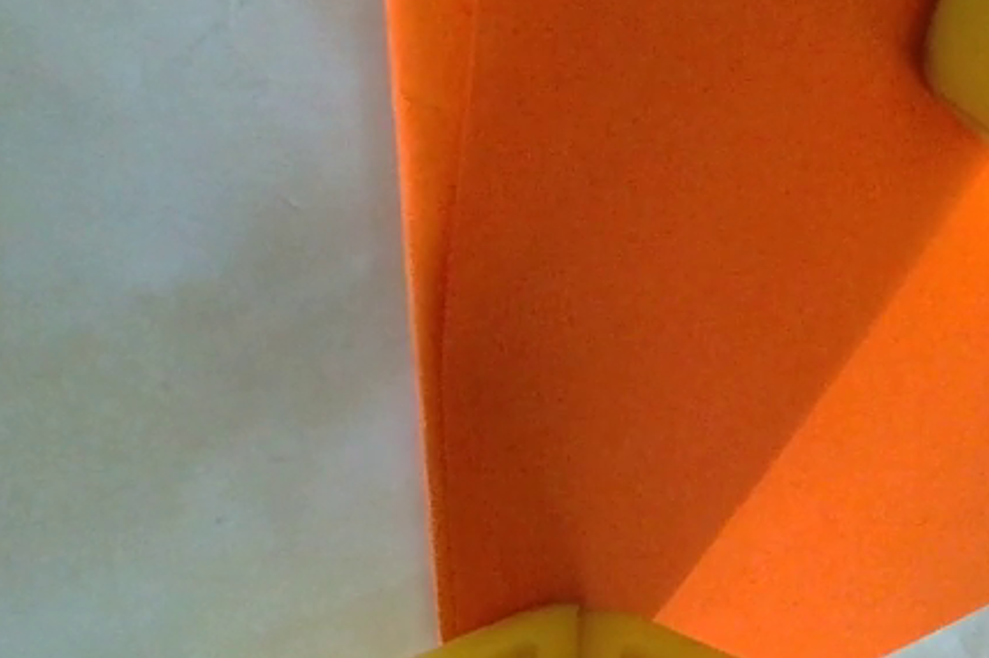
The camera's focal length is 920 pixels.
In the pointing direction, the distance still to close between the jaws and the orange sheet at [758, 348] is 1.2 cm.
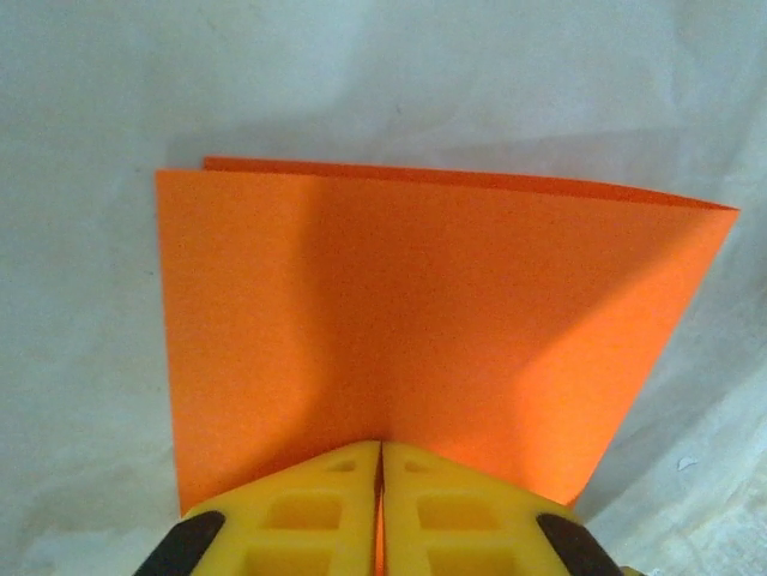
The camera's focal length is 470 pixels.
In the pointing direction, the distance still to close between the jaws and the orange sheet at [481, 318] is 0.8 cm.
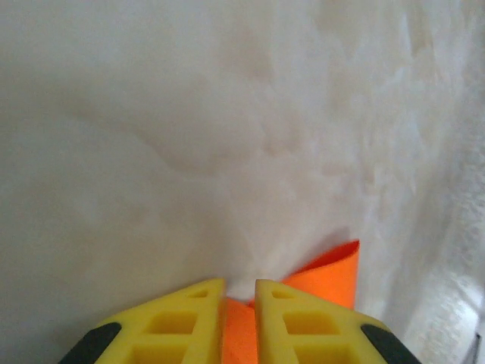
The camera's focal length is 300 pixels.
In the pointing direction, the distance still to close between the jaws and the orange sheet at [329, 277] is 2.8 cm.
